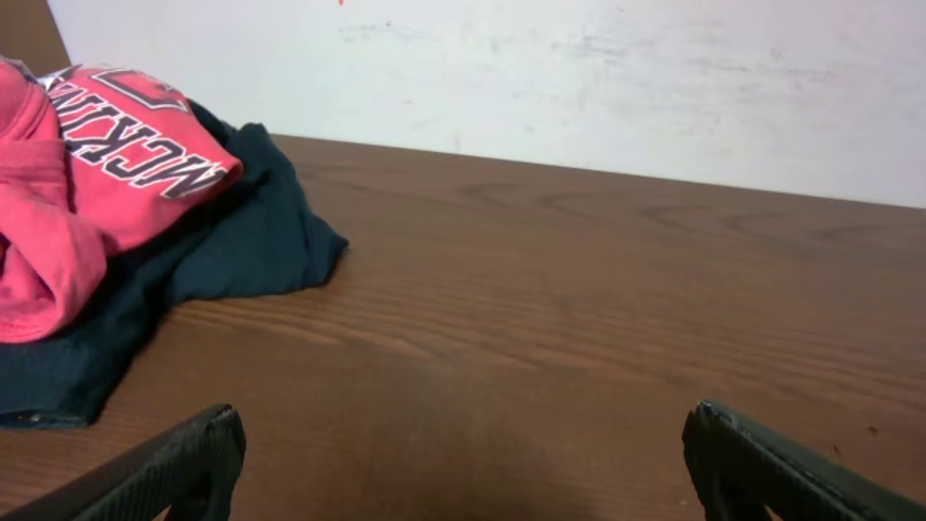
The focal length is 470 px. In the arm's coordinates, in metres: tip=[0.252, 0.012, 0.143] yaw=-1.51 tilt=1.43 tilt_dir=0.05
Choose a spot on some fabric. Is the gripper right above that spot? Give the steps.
Fabric: pixel (52, 258)
Where the gripper would land: below the image
Error right in the image ≈ -0.215 m
Error up in the image ≈ 0.146 m
Image right, in the arm's axes = (cos(yaw), sin(yaw)) = (cos(-1.51), sin(-1.51)) = (0.061, -0.998)
Image up, in the arm's axes = (-sin(yaw), cos(yaw)) = (0.998, 0.061)
Move = error right × image right + error up × image up = -0.215 × (0.061, -0.998) + 0.146 × (0.998, 0.061) = (0.133, 0.223) m
Target = tip + move = (0.252, 0.012) + (0.133, 0.223) = (0.385, 0.235) m
Distance to move = √(0.133² + 0.223²) = 0.260 m
Lined up (within 0.02 m)? 0.260 ≥ 0.02, so no
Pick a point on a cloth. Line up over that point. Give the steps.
Cloth: pixel (249, 246)
Where the gripper would land: below the image
Error right in the image ≈ -0.151 m
Error up in the image ≈ 0.236 m
Image right, in the arm's axes = (cos(yaw), sin(yaw)) = (cos(-1.51), sin(-1.51)) = (0.061, -0.998)
Image up, in the arm's axes = (-sin(yaw), cos(yaw)) = (0.998, 0.061)
Move = error right × image right + error up × image up = -0.151 × (0.061, -0.998) + 0.236 × (0.998, 0.061) = (0.226, 0.165) m
Target = tip + move = (0.252, 0.012) + (0.226, 0.165) = (0.478, 0.177) m
Distance to move = √(0.226² + 0.165²) = 0.280 m
Lined up before moving (within 0.02 m)? 0.280 ≥ 0.02, so no
